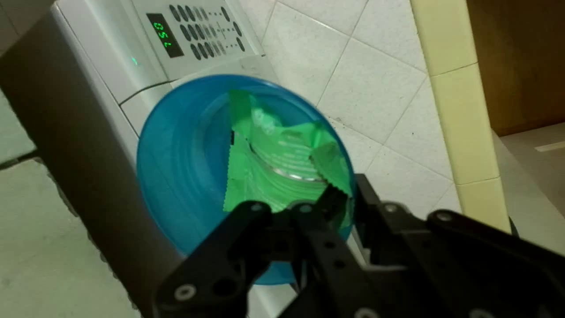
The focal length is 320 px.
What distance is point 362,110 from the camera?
0.45 metres

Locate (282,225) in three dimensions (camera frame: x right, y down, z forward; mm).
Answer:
(-1, 23, 115)

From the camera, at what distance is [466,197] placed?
0.45 meters

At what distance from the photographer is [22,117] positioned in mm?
277

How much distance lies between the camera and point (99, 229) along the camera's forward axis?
30.9 centimetres

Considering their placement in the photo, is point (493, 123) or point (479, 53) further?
point (493, 123)

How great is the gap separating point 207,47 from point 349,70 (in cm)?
19.9

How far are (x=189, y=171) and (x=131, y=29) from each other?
4.70 inches

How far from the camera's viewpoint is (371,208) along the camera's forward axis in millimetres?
134

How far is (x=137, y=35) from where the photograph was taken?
238 millimetres

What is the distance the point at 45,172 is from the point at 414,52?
39.0 cm

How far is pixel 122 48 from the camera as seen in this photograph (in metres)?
0.23

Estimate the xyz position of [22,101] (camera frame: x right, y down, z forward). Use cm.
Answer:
(-21.7, -4.8, 26.8)

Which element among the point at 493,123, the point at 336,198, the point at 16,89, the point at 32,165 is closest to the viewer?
the point at 336,198

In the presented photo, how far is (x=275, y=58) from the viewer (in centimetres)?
45.4

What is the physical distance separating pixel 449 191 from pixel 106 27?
17.48 inches

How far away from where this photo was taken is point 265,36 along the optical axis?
0.45 m

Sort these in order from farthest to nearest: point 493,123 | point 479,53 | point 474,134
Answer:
point 493,123
point 479,53
point 474,134

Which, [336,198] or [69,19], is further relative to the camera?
[69,19]

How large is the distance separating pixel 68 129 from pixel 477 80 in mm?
431

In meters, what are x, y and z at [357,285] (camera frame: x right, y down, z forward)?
(0.018, 0.030, 0.078)
